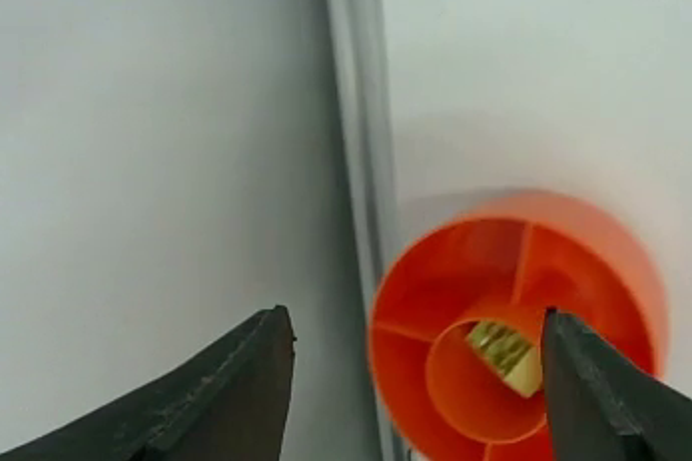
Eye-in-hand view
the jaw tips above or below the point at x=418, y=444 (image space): above
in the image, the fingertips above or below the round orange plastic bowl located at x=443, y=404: above
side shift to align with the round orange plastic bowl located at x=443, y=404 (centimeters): right 0.5
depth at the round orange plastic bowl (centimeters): 37.6
